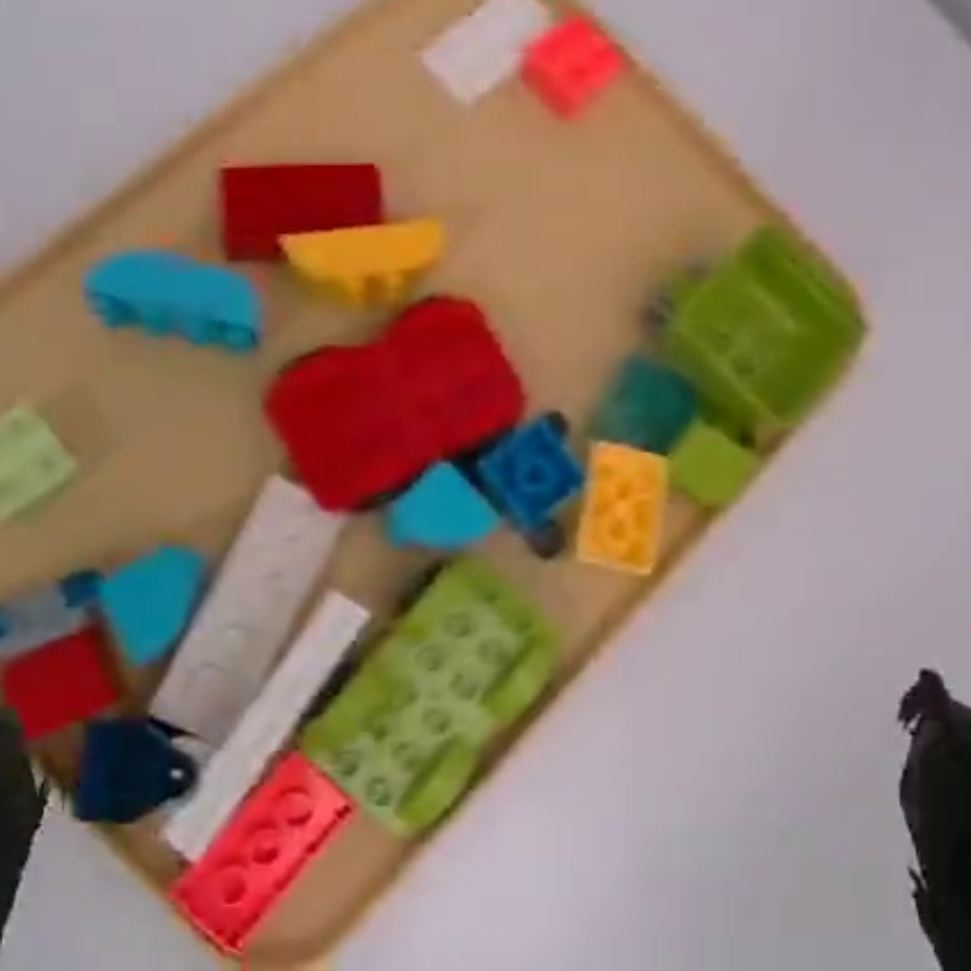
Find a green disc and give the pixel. I can't find the green disc in this picture.
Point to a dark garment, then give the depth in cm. I'd need a view that shows the dark garment, and this one doesn't.
Can the camera see the dark red brick right now? Yes
Tell me how long the yellow brick at pixel (620, 510) is, end to end. [cm] I'd guess 4.9 centimetres.
